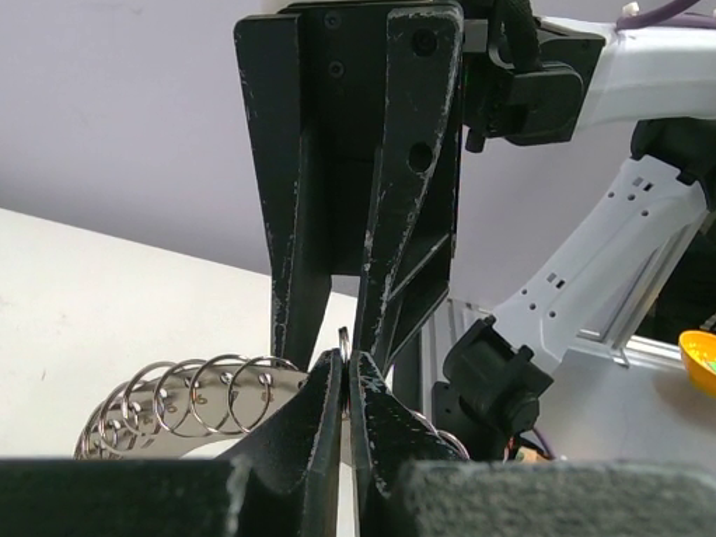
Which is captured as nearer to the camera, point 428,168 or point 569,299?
point 428,168

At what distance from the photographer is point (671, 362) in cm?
81.6

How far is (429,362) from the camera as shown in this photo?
27.09 inches

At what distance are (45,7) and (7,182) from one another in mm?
259

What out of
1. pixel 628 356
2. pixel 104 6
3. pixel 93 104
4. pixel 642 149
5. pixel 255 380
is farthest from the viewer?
pixel 628 356

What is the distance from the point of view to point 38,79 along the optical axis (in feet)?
2.397

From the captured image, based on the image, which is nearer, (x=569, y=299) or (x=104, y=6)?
(x=569, y=299)

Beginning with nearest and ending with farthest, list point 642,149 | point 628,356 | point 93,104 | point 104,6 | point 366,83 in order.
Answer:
point 366,83 → point 642,149 → point 104,6 → point 93,104 → point 628,356

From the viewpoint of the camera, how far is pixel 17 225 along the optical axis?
739 mm

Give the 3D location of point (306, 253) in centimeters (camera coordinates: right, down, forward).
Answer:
(-1.7, -0.5, 17.9)

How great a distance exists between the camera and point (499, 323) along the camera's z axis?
1.617 ft

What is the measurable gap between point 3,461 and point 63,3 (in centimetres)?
81.1

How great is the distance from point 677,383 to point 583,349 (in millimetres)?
135

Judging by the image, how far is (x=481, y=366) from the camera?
0.485 metres

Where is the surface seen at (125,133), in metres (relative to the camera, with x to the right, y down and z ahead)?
(-0.318, -0.183, 0.755)

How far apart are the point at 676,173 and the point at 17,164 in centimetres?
82.2

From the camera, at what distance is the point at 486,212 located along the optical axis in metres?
0.766

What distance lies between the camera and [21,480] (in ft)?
0.107

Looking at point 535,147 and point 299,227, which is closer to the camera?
point 299,227

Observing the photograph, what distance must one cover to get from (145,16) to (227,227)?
287 mm

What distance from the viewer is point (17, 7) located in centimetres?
69.3

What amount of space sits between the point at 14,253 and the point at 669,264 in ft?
2.792

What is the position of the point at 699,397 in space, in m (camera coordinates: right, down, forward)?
(0.473, 0.178, 0.750)
